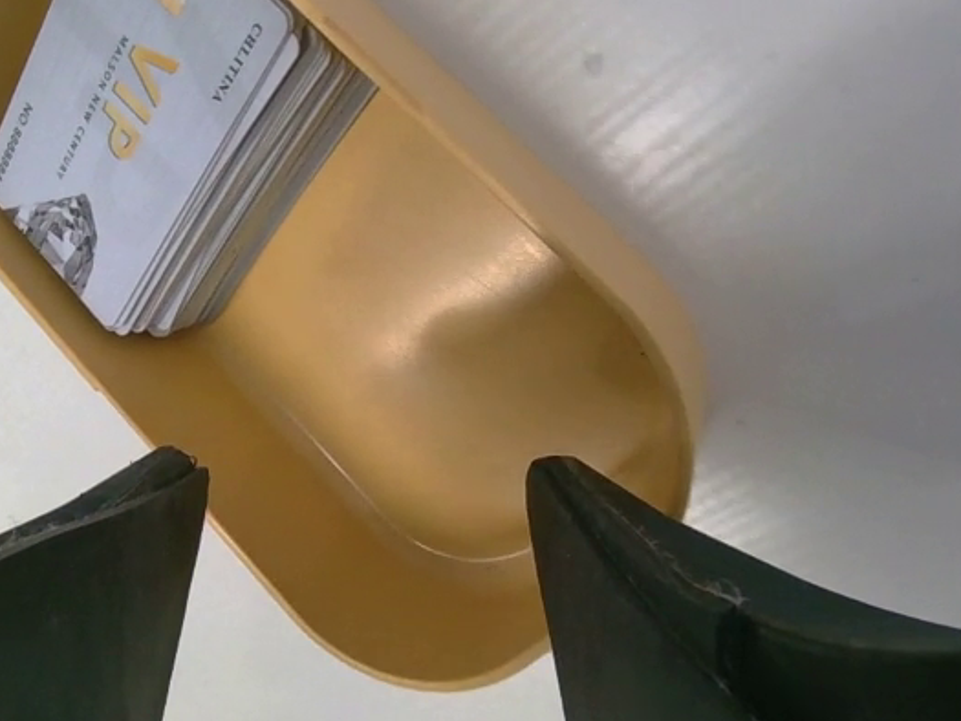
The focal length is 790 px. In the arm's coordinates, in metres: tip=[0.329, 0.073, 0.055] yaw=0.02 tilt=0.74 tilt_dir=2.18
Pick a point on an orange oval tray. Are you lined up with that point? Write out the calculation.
Orange oval tray: pixel (469, 379)
Where the gripper would land if lowered vertically: (455, 403)
Gap right in the image ≈ 0.003 m
Gap up in the image ≈ 0.006 m
Image right, in the arm's axes = (cos(yaw), sin(yaw)) = (cos(0.02), sin(0.02)) = (1.000, 0.020)
Image up, in the arm's axes = (-sin(yaw), cos(yaw)) = (-0.020, 1.000)
Move = gap right × image right + gap up × image up = 0.003 × (1.000, 0.020) + 0.006 × (-0.020, 1.000) = (0.003, 0.006) m
Target = tip + move = (0.329, 0.073) + (0.003, 0.006) = (0.332, 0.079) m
Distance to move = √(0.003² + 0.006²) = 0.007 m
Lined up (within 0.02 m)? 0.007 < 0.02, so yes
